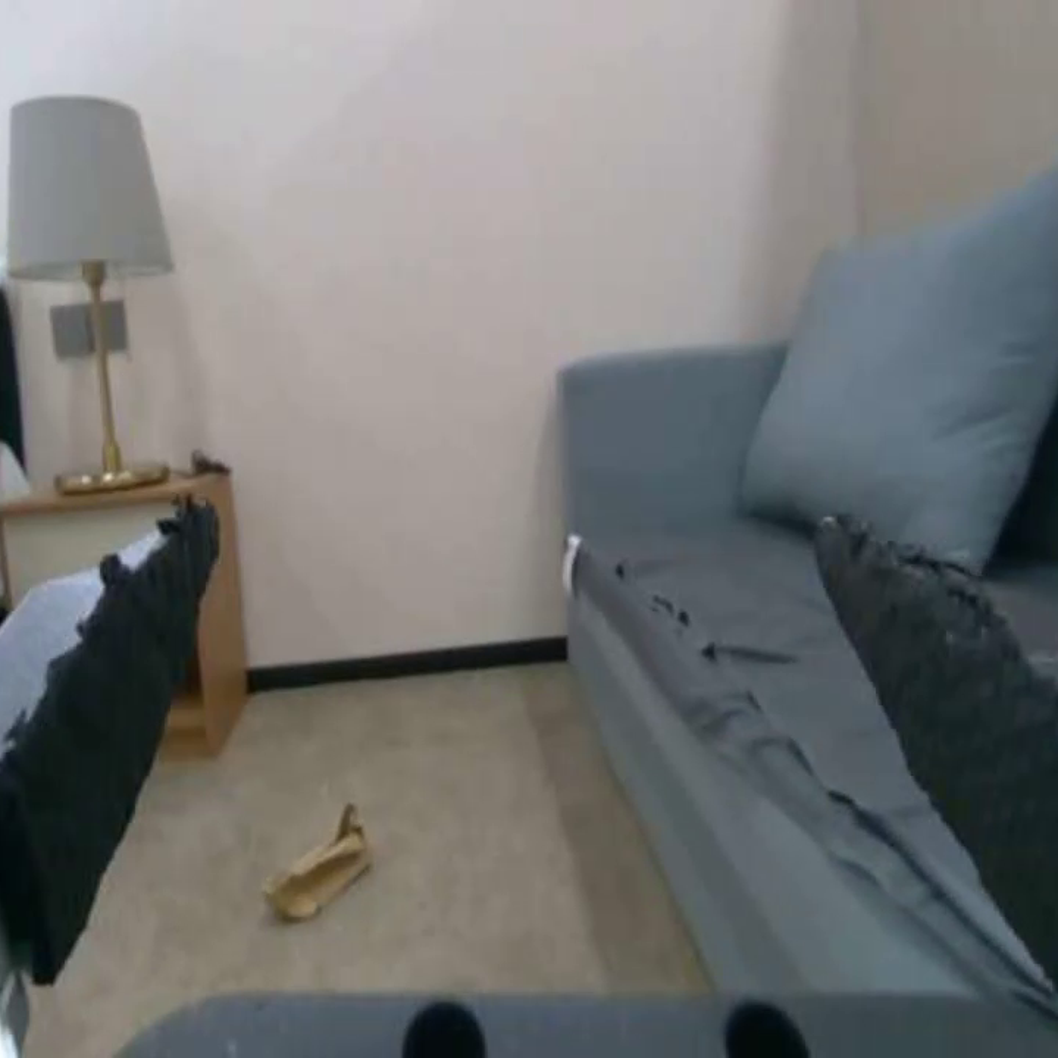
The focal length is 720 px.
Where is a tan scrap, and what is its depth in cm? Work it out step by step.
Location: (321, 872)
Opposite edges: (307, 853), (345, 890)
Size in the image = √((345 − 307)² + (890 − 853)²) = 53 px
Physical size ≈ 7.5 cm
Depth = focal length × physical size ÷ size in the image = 720 × 7.5 ÷ 53 = 101.9 cm
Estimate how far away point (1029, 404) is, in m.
0.997
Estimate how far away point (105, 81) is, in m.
1.664
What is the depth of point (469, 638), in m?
1.853
